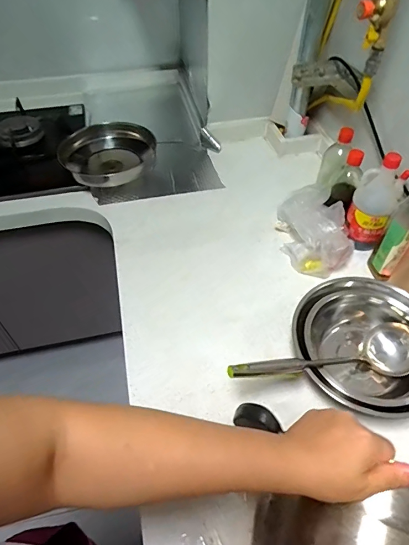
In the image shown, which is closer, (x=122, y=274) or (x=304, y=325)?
(x=304, y=325)

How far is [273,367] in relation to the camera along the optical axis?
1.783ft

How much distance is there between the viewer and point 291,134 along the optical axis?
3.382 feet

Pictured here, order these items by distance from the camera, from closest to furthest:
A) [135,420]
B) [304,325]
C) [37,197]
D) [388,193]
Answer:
[135,420]
[304,325]
[388,193]
[37,197]

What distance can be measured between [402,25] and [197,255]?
1.855ft

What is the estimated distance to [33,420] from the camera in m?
0.280

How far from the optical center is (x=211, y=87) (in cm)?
98.8

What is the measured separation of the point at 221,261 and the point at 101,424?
0.531m

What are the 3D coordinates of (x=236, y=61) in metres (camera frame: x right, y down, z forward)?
(0.079, -0.522, 0.967)

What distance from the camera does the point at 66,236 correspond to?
106.4 centimetres

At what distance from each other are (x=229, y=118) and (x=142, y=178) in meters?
0.317

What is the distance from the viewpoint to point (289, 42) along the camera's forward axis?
98.3 cm

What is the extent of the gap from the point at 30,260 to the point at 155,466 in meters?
1.001

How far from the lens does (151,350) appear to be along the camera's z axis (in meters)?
0.685

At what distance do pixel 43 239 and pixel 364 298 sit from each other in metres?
0.836

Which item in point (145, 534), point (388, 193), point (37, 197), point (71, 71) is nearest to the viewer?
point (145, 534)

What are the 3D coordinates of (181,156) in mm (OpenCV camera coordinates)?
(-64, -325, 1090)

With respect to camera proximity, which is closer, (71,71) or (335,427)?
(335,427)

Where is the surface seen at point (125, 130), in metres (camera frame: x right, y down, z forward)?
(-0.211, -0.381, 1.047)

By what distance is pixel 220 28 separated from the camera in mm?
889

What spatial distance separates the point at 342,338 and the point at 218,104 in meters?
0.687

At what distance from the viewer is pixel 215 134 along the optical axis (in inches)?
41.39

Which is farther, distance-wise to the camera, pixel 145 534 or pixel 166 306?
pixel 166 306
